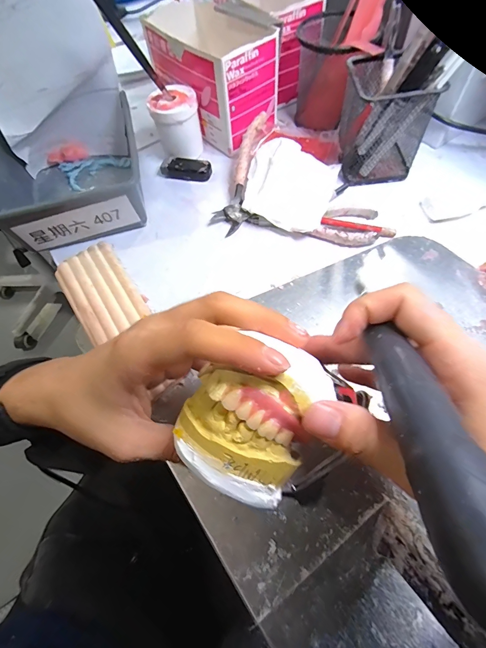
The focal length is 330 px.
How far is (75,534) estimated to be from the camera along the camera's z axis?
16.17 inches

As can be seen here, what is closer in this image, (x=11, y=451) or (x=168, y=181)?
(x=168, y=181)

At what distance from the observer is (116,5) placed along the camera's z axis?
63.6 cm

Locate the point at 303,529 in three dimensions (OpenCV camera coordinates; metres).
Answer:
(0.041, 0.140, 0.225)

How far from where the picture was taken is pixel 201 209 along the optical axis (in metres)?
0.379

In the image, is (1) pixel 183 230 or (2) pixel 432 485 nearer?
(2) pixel 432 485

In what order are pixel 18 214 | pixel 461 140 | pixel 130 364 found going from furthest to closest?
pixel 461 140, pixel 18 214, pixel 130 364

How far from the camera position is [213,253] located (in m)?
0.347

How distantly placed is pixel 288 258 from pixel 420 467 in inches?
9.84

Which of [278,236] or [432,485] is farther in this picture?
[278,236]

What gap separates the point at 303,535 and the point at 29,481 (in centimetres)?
121.6

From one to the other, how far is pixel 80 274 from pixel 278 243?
0.207 m

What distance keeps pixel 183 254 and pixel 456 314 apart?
0.267 meters

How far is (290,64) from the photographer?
1.359 feet

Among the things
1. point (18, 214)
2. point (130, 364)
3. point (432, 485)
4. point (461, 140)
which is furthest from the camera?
point (461, 140)

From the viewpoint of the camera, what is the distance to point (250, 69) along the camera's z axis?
1.151ft

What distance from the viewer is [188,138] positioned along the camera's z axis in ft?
1.289

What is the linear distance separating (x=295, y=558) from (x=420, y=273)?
262 mm

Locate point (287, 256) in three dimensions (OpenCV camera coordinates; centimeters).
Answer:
(4.6, -6.9, 33.6)

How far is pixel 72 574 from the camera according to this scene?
0.385 meters

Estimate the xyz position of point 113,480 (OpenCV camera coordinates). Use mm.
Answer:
(-176, 213, 448)

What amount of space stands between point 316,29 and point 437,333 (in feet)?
1.454

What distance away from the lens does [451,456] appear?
0.111 meters
